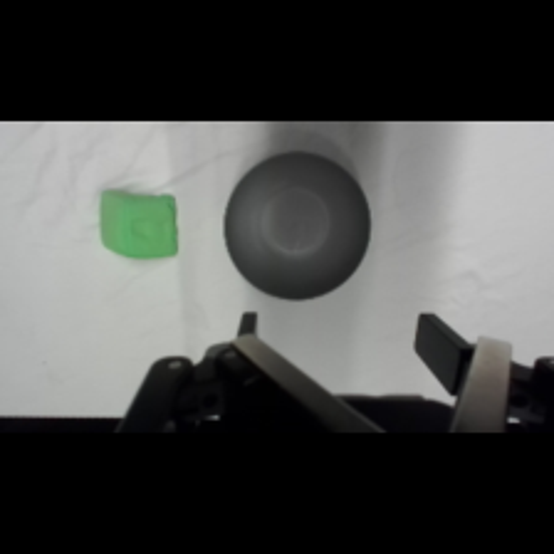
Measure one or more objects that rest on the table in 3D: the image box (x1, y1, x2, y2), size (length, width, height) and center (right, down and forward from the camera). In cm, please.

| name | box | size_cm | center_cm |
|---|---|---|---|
| green block | [101, 190, 178, 260] | [9.2, 8.3, 4.6] | [-18.4, -6.9, 39.9] |
| dark gray bowl | [225, 153, 371, 299] | [17.4, 17.3, 4.9] | [2.6, -6.4, 39.6] |

